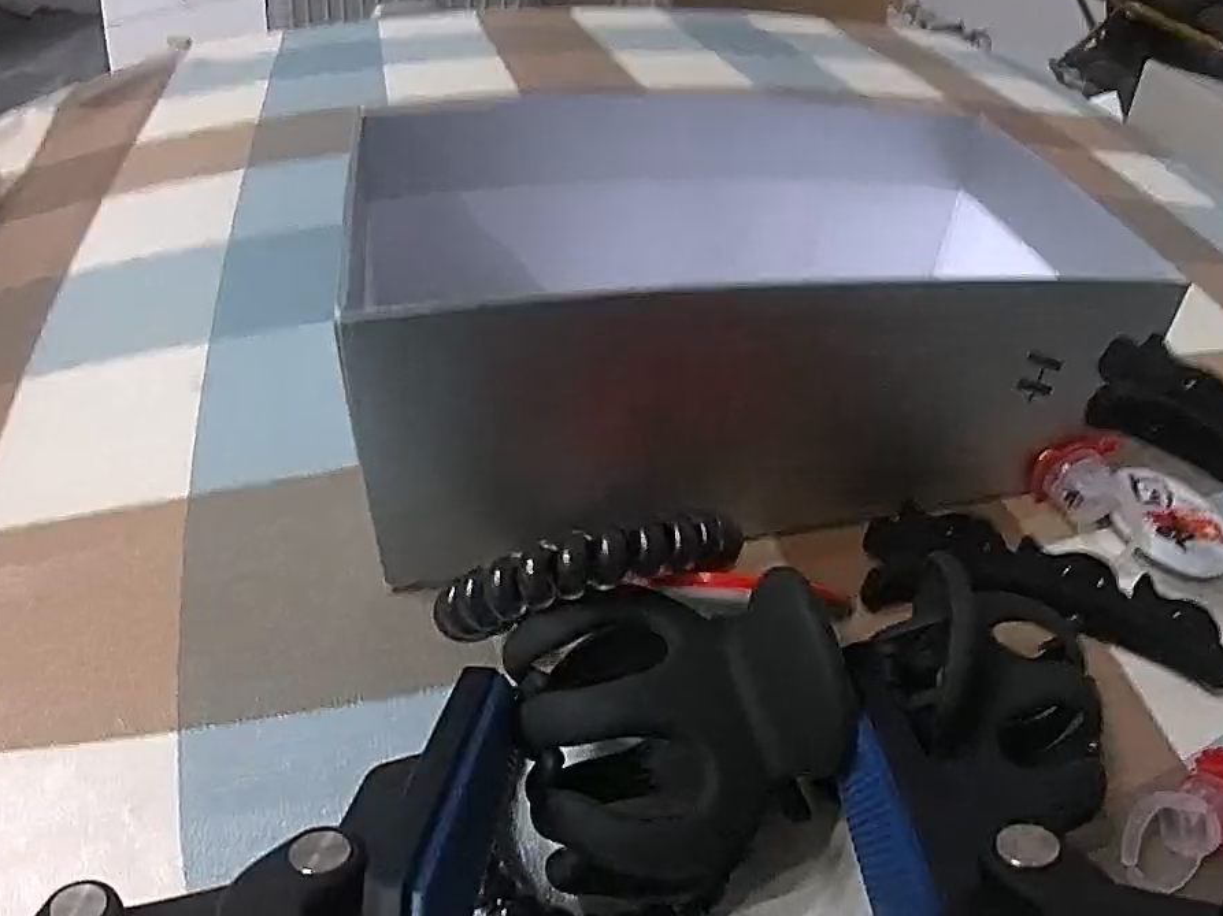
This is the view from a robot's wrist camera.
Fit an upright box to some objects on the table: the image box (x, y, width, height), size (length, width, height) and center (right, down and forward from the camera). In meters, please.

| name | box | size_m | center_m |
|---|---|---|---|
| black spiral hair tie | [433, 511, 311, 131] | [0.049, 0.010, 0.042] | [-0.004, 0.028, 0.139] |

